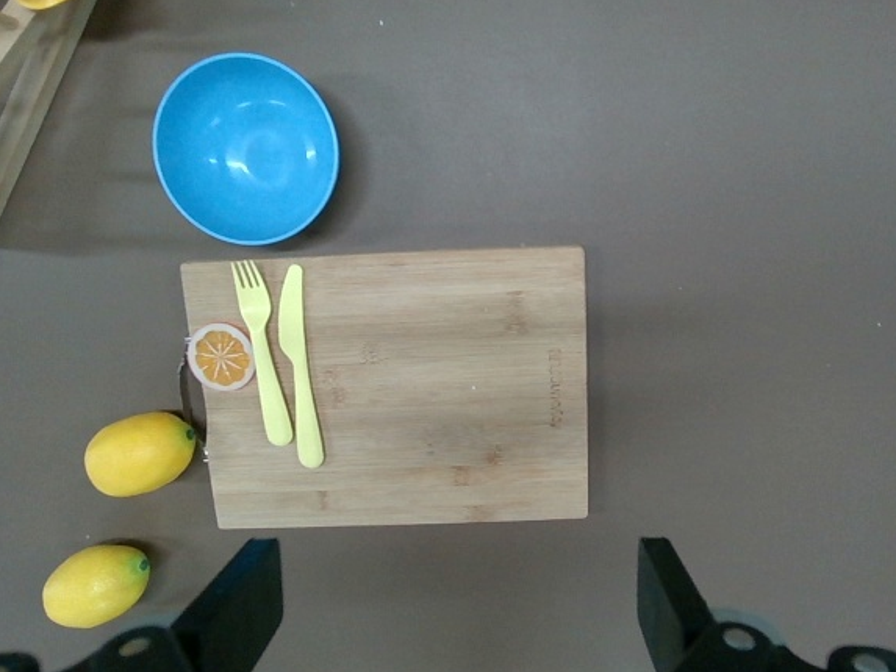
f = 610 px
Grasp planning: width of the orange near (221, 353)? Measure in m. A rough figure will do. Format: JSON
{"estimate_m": 0.05}
